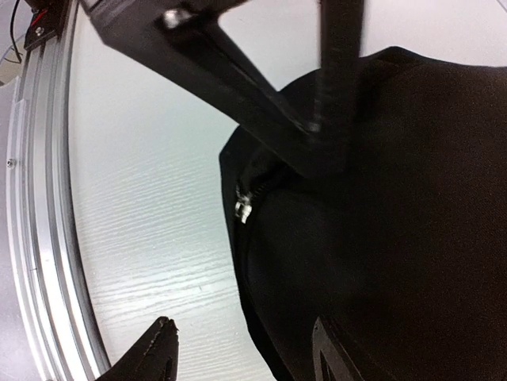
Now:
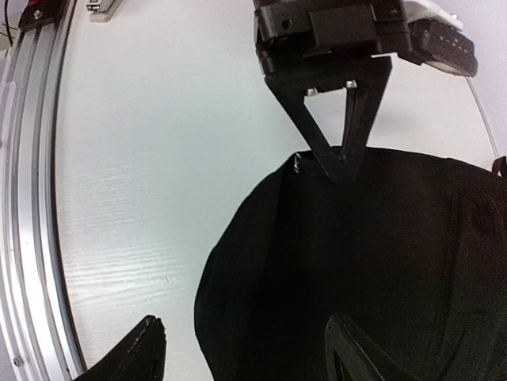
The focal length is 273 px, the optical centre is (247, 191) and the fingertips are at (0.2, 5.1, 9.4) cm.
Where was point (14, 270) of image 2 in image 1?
[38, 290]
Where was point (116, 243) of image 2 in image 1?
[139, 251]
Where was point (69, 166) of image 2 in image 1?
[84, 172]
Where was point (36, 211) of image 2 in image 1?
[53, 226]
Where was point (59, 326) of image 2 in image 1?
[86, 348]
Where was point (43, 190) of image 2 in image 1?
[58, 202]
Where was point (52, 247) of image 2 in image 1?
[73, 262]
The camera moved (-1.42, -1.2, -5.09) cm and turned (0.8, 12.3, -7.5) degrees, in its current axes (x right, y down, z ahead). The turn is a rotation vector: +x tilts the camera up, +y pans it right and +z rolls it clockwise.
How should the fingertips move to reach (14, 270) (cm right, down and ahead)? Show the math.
In image 1: (38, 290)
Lens distortion: large, but it mostly cancels out here
With the camera's turn undone = (38, 290) rotated by (-0.8, -12.3, 7.5) degrees = (-93, 279)
Parallax in x = -93 - 14 = -107 px
Pixels from centre = -93 - 247 = -340 px
Depth = (focal length * move right - pixels from centre * move ahead) / parallax = (273 * (-1.42) - (-340) * (-5.09)) / (-107) = (-387.66 - 1730.6) / (-107) = -2118.26 / (-107) = 19.8 cm
Right of the camera: about -23.6 cm
Down from the camera: about 8.0 cm
From the fingertips = (right, down, depth) - fingertips = (-23.6, 8.0, 19.8) - (0.2, 5.1, 9.4) = (-23.8, 2.9, 10.4) cm
Is that point where the fingertips would close? no
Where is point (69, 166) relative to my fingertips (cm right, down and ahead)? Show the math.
In image 1: (84, 172)
Lens distortion: too large to triangulate
Depth by eye: about 24.6 cm
Right of the camera: about -18.9 cm
Down from the camera: about -2.6 cm
From the fingertips = (right, down, depth) - fingertips = (-18.9, -2.6, 24.6) - (0.2, 5.1, 9.4) = (-19.1, -7.7, 15.2) cm
Is that point where the fingertips would close? no
